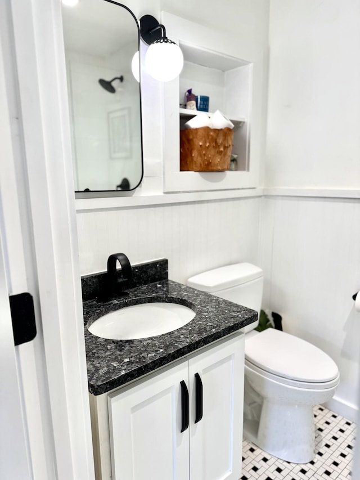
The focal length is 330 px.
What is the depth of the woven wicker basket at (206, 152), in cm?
152.4
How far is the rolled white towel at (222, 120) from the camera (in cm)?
150.9
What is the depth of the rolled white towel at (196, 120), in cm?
147.9
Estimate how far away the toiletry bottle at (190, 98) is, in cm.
152.5
